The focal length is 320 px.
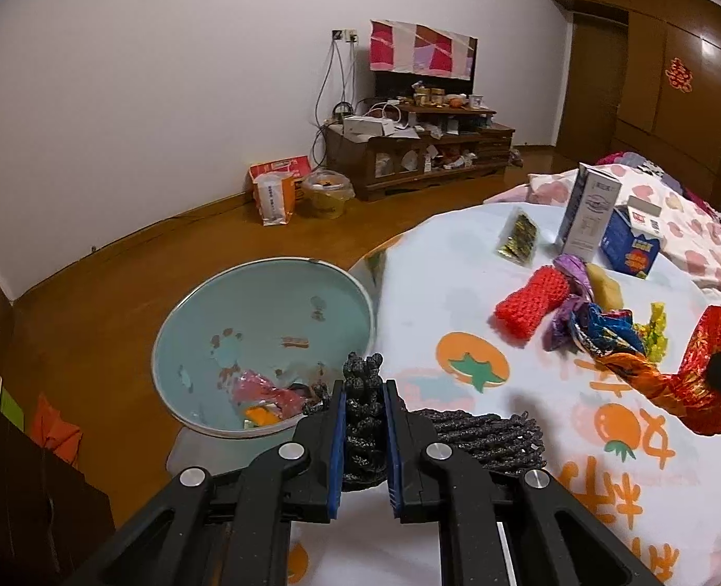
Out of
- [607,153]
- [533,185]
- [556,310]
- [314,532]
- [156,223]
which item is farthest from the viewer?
[607,153]

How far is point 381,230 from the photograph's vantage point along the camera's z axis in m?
1.625

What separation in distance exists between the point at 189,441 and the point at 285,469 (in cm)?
45.8

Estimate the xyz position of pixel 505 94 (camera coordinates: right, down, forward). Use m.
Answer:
(1.435, -2.012, 2.529)

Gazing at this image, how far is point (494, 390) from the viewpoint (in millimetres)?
224

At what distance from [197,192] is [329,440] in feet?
6.622

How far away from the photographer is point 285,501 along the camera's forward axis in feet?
0.201

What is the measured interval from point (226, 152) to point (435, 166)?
4.472 ft

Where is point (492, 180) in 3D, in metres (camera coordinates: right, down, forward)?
(1.051, -0.910, 2.315)

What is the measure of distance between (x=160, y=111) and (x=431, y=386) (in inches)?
74.85

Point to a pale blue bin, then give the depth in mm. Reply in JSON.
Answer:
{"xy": [258, 302], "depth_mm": 393}

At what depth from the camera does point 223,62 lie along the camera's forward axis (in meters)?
1.324

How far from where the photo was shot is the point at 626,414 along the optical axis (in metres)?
0.196

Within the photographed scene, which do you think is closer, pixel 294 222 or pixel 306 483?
pixel 306 483

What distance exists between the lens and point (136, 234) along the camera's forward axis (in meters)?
1.579

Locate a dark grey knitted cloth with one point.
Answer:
[482, 438]

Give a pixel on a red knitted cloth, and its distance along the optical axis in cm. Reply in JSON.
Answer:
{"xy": [534, 302], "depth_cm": 26.7}

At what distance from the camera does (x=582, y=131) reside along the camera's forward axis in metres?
2.941

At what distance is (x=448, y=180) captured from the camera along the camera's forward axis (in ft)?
7.072

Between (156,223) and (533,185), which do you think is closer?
(533,185)
